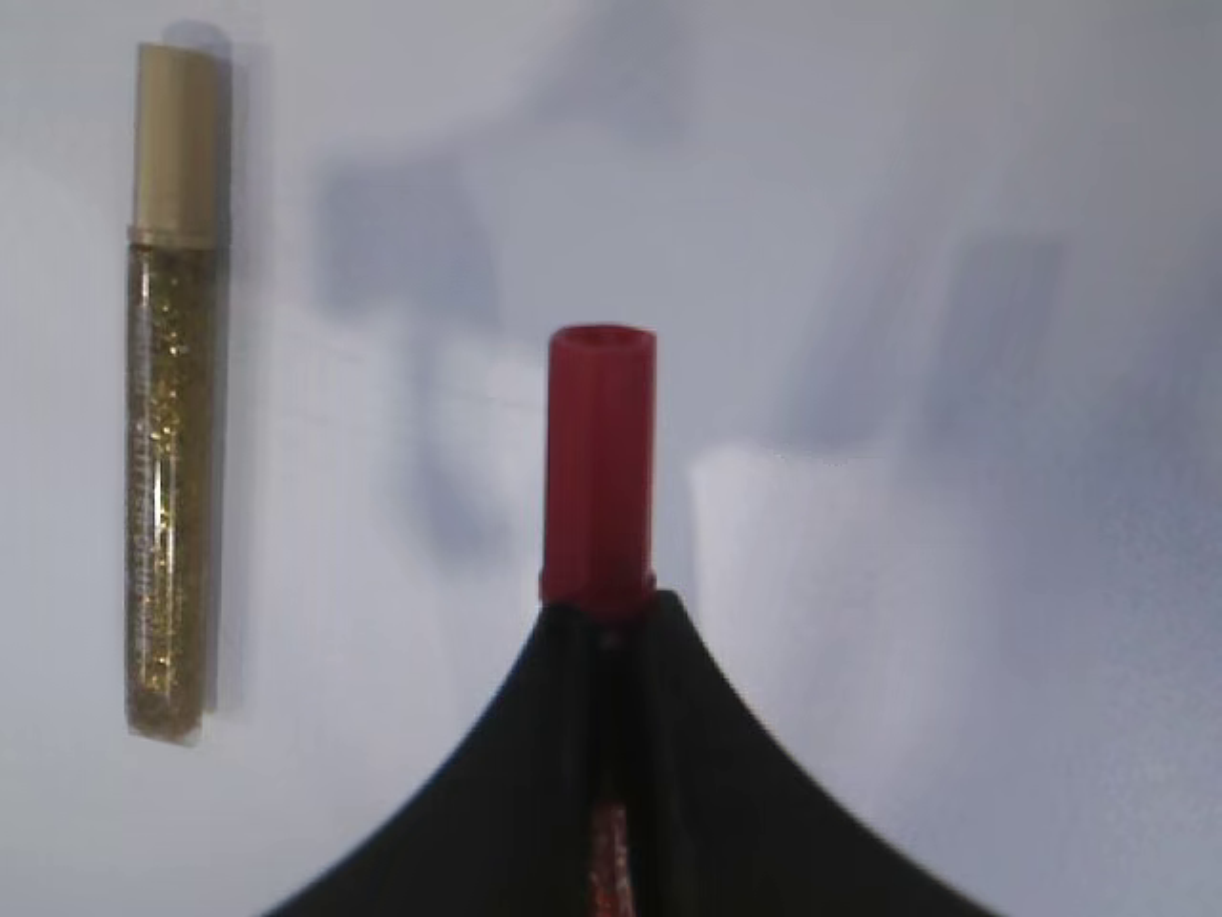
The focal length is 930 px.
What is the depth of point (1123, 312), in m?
0.159
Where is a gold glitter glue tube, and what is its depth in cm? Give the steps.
Pixel: (167, 488)
Edges: (164, 740), (176, 50)
Size in the image = √((176 - 164)² + (740 - 50)²) = 690 px
Real size ≈ 12.8 cm
Depth = focal length × real size / size in the image = 930 × 12.8 / 690 = 17.3 cm
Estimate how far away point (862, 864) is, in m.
0.065
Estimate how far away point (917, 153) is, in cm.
15.6
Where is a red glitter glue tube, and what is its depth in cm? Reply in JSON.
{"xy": [604, 465], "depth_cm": 9.9}
